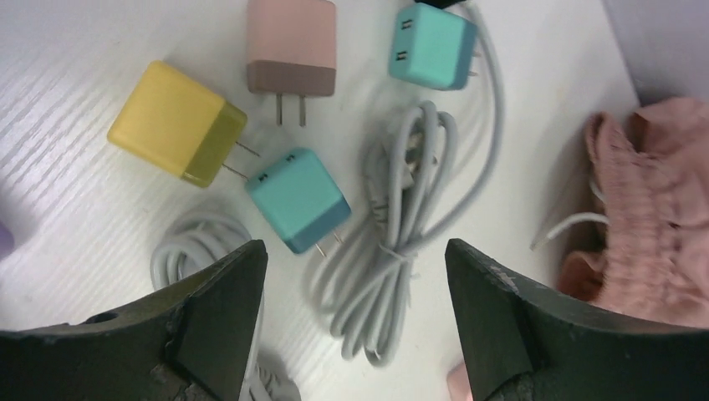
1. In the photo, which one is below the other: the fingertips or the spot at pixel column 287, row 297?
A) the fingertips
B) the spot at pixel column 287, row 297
B
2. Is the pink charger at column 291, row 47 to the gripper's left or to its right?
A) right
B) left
B
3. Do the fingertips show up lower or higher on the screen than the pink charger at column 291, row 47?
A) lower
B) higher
A
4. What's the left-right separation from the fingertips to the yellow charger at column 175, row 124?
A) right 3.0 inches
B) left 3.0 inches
B
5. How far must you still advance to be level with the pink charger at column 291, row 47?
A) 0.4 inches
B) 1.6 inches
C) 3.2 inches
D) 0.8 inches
C
